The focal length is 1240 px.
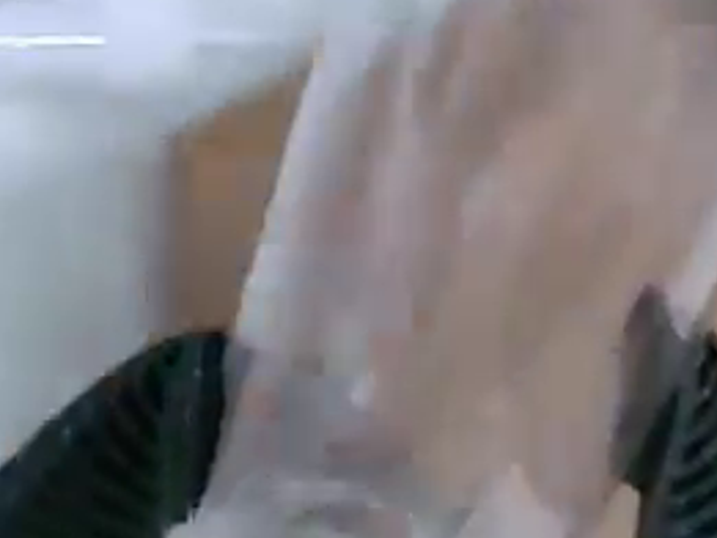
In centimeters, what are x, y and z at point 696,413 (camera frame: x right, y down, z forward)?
(3.1, 1.3, 11.2)

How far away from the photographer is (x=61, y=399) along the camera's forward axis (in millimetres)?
216

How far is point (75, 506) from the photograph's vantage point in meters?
0.102

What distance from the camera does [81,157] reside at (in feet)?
0.789

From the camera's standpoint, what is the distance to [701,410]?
0.113 m

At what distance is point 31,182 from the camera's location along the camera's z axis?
0.236m

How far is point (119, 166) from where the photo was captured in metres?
0.241

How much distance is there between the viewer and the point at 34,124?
0.242 metres

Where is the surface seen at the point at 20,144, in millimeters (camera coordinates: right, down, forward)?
(-64, -24, 240)

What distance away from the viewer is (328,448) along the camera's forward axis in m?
0.132

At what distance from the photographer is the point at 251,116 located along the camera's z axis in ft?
0.612

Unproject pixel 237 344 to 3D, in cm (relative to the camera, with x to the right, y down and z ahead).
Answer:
(-1.3, 0.8, 13.2)
